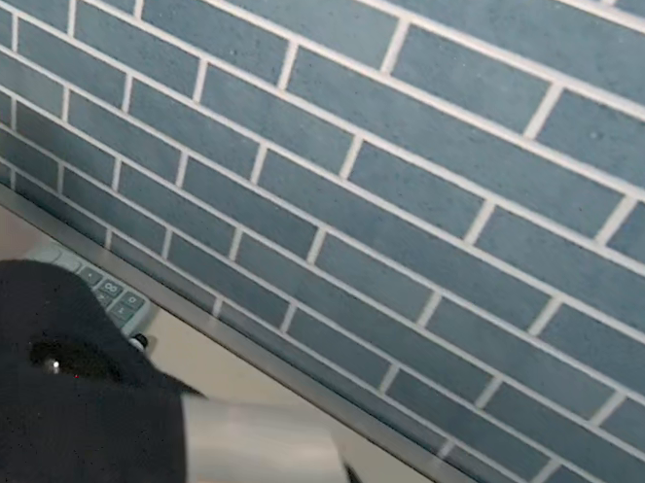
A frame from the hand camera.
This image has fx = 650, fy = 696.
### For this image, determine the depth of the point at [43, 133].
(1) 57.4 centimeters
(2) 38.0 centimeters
(1)

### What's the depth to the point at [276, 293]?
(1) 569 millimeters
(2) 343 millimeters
(1)

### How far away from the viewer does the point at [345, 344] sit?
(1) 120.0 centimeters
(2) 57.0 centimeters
(2)

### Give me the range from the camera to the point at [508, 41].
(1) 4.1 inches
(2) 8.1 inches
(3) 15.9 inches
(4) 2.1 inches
(3)

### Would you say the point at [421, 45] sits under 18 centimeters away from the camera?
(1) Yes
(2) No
(2)

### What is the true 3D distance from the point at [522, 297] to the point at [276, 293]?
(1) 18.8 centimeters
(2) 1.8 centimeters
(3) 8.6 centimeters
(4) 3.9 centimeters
(1)

